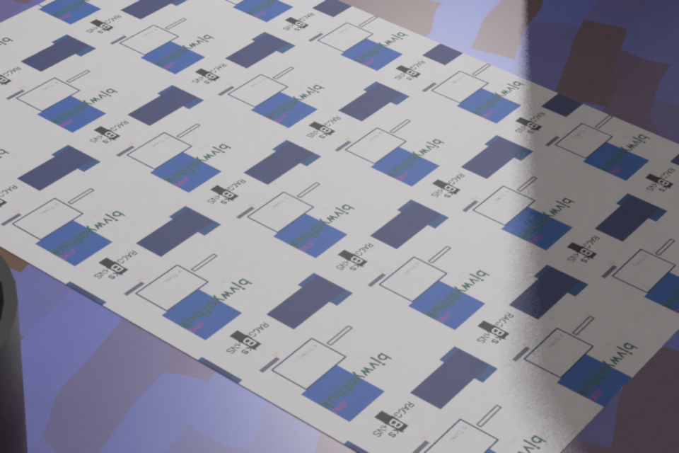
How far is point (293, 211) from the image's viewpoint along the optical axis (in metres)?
0.564

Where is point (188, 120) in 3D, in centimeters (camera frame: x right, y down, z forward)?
(-5.6, -3.9, 60.6)

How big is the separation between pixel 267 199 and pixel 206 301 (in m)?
0.060

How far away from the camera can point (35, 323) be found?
50.8cm

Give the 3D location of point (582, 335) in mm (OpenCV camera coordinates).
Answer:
(77, 34, 521)

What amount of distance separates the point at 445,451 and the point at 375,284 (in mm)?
78

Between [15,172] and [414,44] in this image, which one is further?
[414,44]

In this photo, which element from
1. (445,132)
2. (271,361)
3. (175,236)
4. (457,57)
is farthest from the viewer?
(457,57)

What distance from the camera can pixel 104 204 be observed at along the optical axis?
56.0 cm

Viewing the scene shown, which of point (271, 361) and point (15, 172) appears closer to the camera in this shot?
point (271, 361)

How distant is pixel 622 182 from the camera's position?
0.591m

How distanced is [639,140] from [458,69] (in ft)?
0.259

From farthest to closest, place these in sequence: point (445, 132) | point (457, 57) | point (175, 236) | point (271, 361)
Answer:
point (457, 57), point (445, 132), point (175, 236), point (271, 361)

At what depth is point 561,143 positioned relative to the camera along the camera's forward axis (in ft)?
2.000

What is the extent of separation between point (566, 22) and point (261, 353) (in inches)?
9.82

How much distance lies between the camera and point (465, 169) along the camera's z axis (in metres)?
0.592

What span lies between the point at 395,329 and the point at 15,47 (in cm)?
21.5

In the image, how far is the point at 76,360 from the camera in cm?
49.6

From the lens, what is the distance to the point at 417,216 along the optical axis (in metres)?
0.567

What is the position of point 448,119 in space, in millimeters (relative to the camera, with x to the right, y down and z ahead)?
(41, -40, 618)

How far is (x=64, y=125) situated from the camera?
598 millimetres

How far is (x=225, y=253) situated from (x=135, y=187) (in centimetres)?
4.8

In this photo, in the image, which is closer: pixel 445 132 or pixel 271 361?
pixel 271 361
